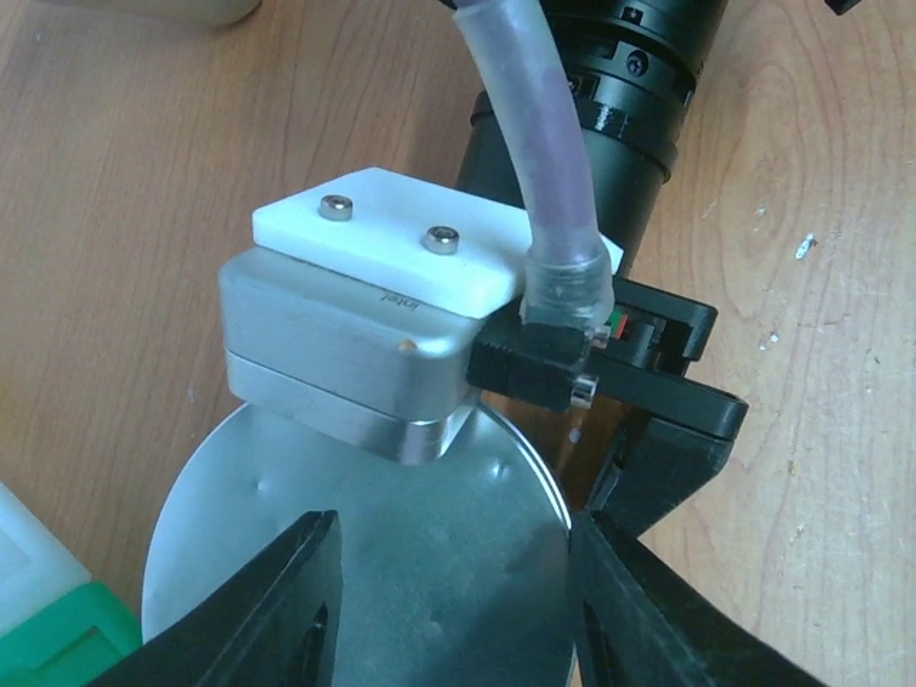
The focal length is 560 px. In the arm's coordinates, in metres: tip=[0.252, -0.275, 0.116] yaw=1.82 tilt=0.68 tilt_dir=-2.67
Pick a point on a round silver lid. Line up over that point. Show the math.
Round silver lid: at (452, 554)
Spot straight below the gripper: (458, 546)
Error right in the image ≈ -0.001 m
Error up in the image ≈ -0.002 m
Image right, in the arm's axes = (cos(yaw), sin(yaw)) = (cos(1.82), sin(1.82)) = (-0.247, 0.969)
Image up, in the arm's axes = (-sin(yaw), cos(yaw)) = (-0.969, -0.247)
Move = error right × image right + error up × image up = -0.001 × (-0.247, 0.969) + (-0.002) × (-0.969, -0.247) = (0.002, 0.000) m
New position = tip + move = (0.252, -0.275) + (0.002, 0.000) = (0.254, -0.275) m
Length of the move = √(0.002² + 0.000²) = 0.002 m
Lined up before moving (within 0.02 m)? 0.002 < 0.02, so yes
